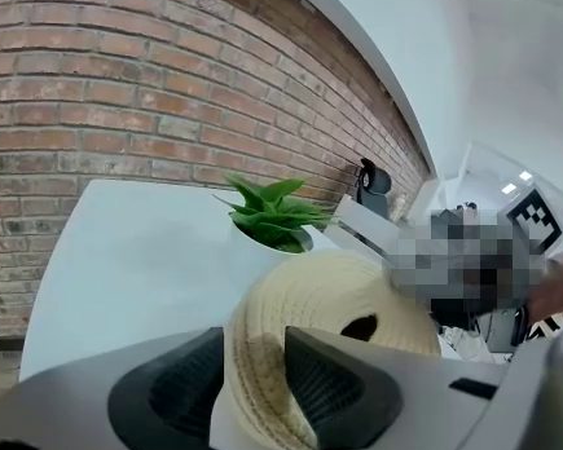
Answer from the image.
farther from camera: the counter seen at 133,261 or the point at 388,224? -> That would be the point at 388,224.
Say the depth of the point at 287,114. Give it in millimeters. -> 653 mm from the camera.
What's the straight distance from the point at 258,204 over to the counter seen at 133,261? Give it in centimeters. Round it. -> Roughly 19 cm in a straight line.
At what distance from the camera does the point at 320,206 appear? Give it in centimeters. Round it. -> Roughly 107 cm.
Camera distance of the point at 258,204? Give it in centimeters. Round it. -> Approximately 21 cm.
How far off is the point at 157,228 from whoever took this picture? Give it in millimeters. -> Looks like 311 mm.
